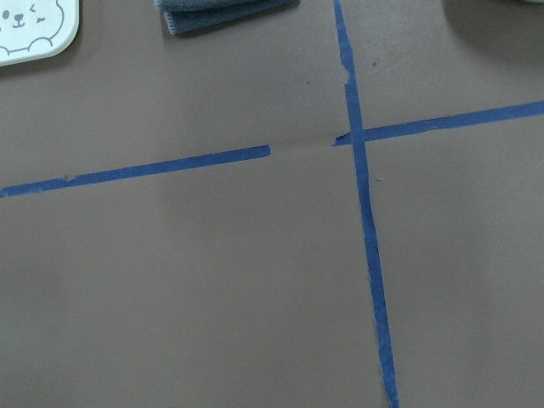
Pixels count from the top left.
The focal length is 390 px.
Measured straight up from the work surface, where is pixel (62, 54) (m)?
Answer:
0.000 m
